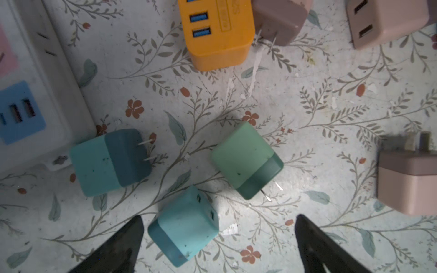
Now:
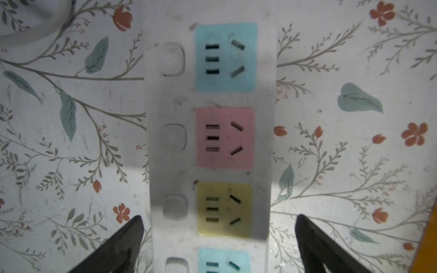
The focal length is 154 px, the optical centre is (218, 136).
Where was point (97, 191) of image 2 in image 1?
out of view
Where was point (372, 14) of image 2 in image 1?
out of view
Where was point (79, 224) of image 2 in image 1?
out of view
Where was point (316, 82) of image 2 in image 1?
out of view
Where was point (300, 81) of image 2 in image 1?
out of view
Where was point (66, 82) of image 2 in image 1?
out of view
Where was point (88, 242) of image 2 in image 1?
out of view
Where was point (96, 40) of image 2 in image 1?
out of view
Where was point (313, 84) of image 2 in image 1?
out of view
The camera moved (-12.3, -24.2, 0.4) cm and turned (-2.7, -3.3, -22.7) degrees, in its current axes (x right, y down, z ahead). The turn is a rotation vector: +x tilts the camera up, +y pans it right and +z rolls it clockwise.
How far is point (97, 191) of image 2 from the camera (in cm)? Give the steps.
Match in image 1: out of view, so can't triangulate
Depth ≈ 13.6 cm
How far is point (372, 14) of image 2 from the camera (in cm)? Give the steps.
Match in image 1: out of view, so can't triangulate
Depth ≈ 10.3 cm
